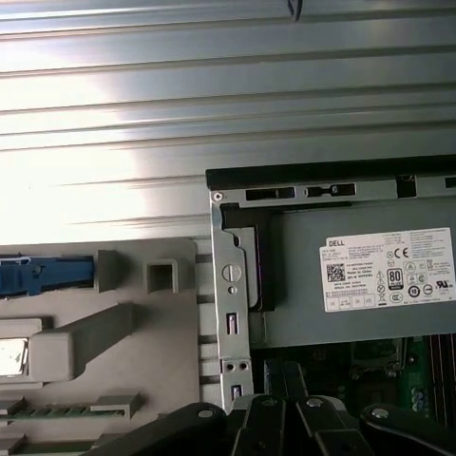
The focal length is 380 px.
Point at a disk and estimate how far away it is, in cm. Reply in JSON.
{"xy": [23, 275], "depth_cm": 22.5}
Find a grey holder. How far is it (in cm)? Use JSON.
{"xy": [144, 332], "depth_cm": 36.3}
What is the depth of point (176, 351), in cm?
36.4
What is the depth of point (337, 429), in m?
0.10
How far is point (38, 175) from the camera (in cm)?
37.5
